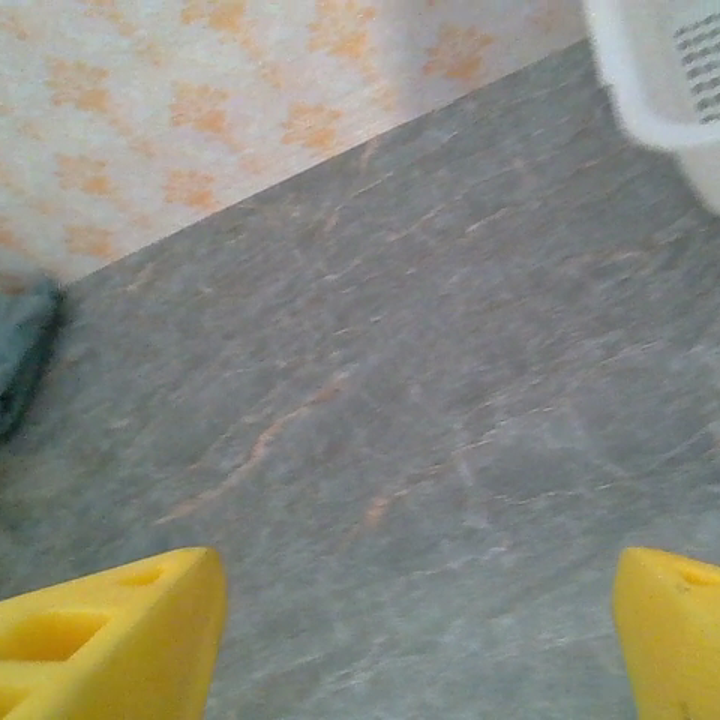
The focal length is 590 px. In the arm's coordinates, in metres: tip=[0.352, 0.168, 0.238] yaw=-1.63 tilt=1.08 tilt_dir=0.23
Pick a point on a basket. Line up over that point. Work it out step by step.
Basket: at (692, 56)
Going straight down, the gripper lands at: (648, 661)
Offset right in the image ~ 0.102 m
Offset up in the image ~ 0.362 m
Image right, in the arm's axes = (cos(yaw), sin(yaw)) = (cos(-1.63), sin(-1.63)) = (-0.059, -0.998)
Image up, in the arm's axes = (-sin(yaw), cos(yaw)) = (0.998, -0.059)
Move = offset right * image right + offset up * image up = 0.102 * (-0.059, -0.998) + 0.362 * (0.998, -0.059) = (0.355, -0.123) m
Goal = tip + move = (0.352, 0.168) + (0.355, -0.123) = (0.707, 0.045) m
Length of the move = sqrt(0.355**2 + (-0.123)**2) = 0.376 m
Lined up already (within 0.02 m)? 0.376 >= 0.02, so no
